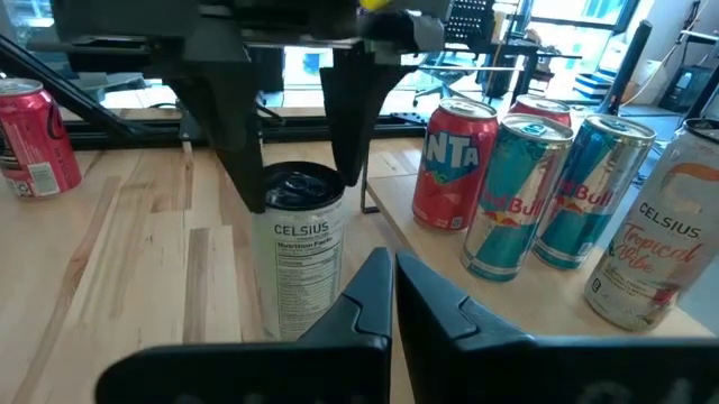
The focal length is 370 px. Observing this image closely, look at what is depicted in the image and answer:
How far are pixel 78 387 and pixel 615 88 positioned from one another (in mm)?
4889

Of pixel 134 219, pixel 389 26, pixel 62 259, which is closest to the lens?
pixel 389 26

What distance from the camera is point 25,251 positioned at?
0.346 metres

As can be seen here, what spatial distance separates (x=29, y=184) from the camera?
0.398m

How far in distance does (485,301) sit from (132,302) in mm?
300

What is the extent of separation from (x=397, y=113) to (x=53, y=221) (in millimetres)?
572

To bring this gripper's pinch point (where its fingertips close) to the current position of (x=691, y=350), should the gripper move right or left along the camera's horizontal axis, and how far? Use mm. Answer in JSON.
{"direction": "right", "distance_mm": 21}

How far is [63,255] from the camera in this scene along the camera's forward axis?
34.9 cm

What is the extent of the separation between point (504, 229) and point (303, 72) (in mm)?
3502

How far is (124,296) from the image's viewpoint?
0.315m

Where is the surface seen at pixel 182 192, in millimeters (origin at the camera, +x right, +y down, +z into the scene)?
(-235, -16, 462)

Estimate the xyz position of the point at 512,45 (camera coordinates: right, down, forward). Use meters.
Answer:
(1.023, -1.127, 2.562)

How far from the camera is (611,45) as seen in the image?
14.708ft

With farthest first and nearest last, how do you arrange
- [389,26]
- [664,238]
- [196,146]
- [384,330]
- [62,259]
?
[196,146] → [62,259] → [664,238] → [389,26] → [384,330]

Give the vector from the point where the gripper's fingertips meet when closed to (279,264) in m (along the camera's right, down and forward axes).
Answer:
(-0.059, 0.014, 0.092)

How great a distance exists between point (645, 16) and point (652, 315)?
18.116 ft

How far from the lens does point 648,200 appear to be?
24.9cm

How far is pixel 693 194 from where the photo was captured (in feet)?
0.736

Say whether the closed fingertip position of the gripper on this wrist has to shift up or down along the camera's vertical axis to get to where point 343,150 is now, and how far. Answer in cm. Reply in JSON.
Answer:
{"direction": "up", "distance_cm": 5.2}

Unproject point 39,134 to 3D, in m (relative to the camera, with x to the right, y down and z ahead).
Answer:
(-0.346, -0.075, 0.382)

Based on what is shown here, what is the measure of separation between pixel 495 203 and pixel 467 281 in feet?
0.254

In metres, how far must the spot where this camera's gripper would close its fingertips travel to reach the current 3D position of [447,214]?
0.254

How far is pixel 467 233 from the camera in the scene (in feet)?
1.056

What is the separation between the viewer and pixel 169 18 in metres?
0.118

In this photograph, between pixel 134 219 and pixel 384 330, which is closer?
pixel 384 330

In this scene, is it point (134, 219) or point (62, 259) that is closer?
point (62, 259)

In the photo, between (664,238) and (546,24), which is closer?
(664,238)
